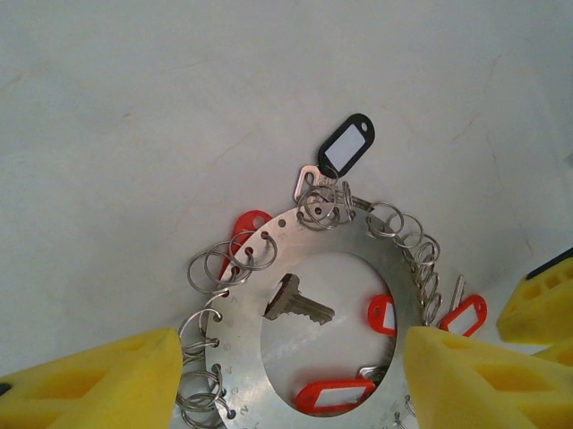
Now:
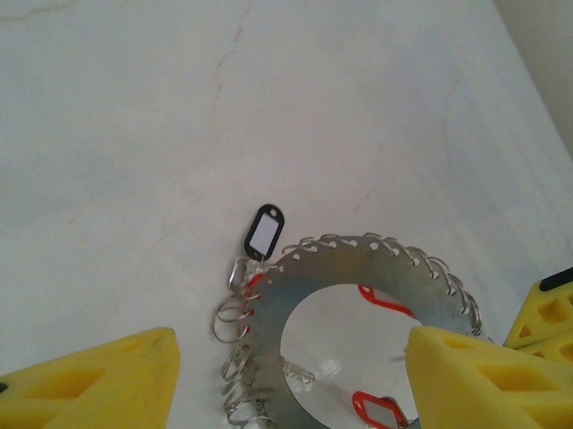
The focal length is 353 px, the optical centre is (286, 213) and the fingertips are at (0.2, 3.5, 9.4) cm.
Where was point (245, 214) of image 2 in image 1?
[331, 118]
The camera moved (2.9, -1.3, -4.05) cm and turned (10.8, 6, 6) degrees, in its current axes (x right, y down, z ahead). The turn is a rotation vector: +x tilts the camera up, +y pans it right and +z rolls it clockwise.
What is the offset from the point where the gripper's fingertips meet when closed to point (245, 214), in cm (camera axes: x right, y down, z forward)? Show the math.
Match in image 1: (331, 118)
Lens distortion: small
Corrected for the turn = (331, 118) rotated by (-10.8, -6, -6) degrees = (287, 185)
Shift in x = 287 - 245 = 42 px
Pixels from centre = 287 - 286 = 1 px
Depth = (focal length * move right - pixels from centre * move ahead) / shift = (353 * 2.9 - 1 * (-4.05)) / 42 = (1023.7 - (-4.05)) / 42 = 1027.75 / 42 = 24.5 cm
Right of the camera = (x - centre x) * depth / focal length = (245 - 286) * 24.5 / 353 = -2.8 cm
Down from the camera = (y - centre y) * depth / focal length = (214 - 213) * 24.5 / 353 = 0.1 cm
From the fingertips = (right, down, depth) - fingertips = (-2.8, 0.1, 24.5) - (0.2, 3.5, 9.4) = (-3.0, -3.4, 15.1) cm
Between the fingers? no
